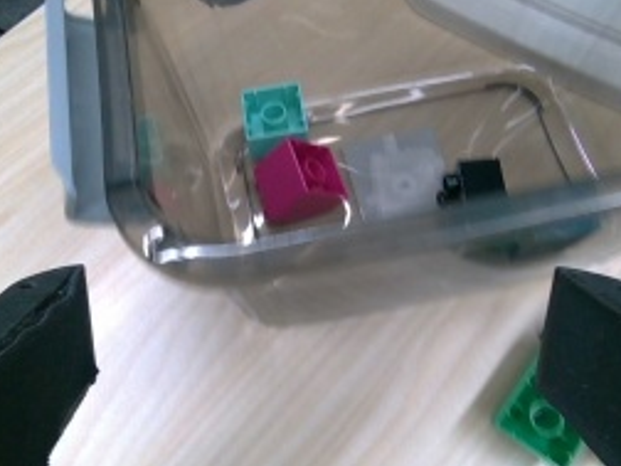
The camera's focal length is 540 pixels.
object width the magenta block @ (301, 191) (centimeters)	4.2
the teal block @ (274, 104) width (centimeters)	3.1
the teal block @ (274, 104) vs the green block @ (528, 420) nearer	green block
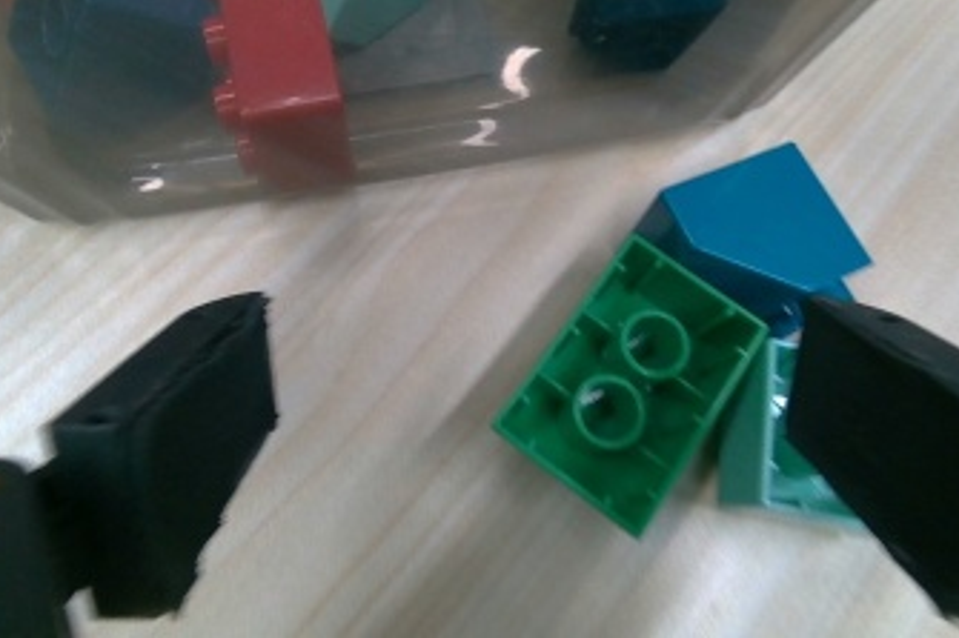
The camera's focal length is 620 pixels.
object width the green brick @ (611, 413) (centimeters)	3.1
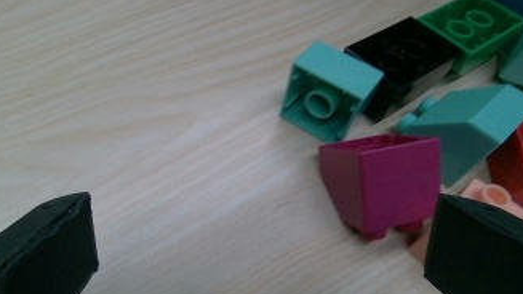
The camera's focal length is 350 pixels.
object width the teal cube @ (333, 82) (centimeters)	3.2
